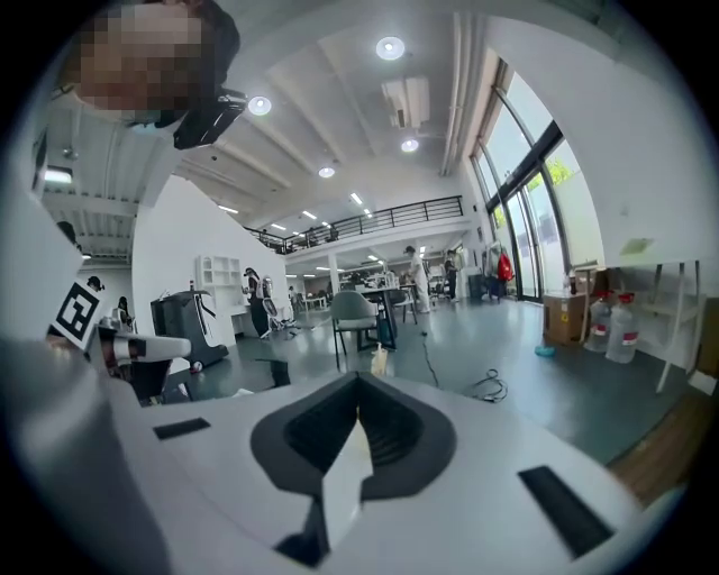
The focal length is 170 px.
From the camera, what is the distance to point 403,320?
3.412m

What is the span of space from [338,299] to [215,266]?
3549 mm

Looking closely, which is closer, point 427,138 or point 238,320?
point 238,320

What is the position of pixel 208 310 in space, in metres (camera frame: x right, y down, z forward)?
(-2.342, 0.364, 2.082)

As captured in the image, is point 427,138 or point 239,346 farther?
point 427,138

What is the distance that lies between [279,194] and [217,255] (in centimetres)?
560.2

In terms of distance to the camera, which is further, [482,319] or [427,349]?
[482,319]

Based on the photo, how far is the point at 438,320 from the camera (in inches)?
123.25

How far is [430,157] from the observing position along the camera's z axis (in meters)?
5.751

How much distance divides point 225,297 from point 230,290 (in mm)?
247

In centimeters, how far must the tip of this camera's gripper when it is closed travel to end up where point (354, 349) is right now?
227.5

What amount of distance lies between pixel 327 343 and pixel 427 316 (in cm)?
224.0

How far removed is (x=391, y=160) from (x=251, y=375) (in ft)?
27.244

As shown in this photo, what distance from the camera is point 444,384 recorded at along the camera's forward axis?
1173 mm

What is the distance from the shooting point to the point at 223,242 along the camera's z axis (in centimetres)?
346.5

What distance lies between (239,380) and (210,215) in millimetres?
3958

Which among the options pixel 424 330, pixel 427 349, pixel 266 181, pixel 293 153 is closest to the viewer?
pixel 427 349

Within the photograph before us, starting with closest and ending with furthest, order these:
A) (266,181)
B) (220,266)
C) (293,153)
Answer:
(220,266)
(293,153)
(266,181)

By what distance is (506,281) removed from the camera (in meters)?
3.524

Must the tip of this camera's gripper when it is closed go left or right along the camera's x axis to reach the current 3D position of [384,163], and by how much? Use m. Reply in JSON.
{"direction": "right", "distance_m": 1.029}

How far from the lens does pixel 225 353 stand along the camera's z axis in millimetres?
2213

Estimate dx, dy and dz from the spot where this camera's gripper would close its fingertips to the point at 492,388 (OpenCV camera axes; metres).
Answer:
(0.992, 0.704, 0.860)

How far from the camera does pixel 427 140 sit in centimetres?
492.5

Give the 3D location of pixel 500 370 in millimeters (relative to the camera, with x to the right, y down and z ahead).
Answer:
(1225, 730, 1150)

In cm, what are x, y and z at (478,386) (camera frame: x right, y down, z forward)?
(89.9, 76.8, 103.7)

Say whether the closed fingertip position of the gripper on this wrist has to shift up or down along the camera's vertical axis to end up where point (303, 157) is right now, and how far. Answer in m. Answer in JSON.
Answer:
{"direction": "up", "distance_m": 5.296}

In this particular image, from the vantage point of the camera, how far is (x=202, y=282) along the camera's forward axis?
2.821 metres
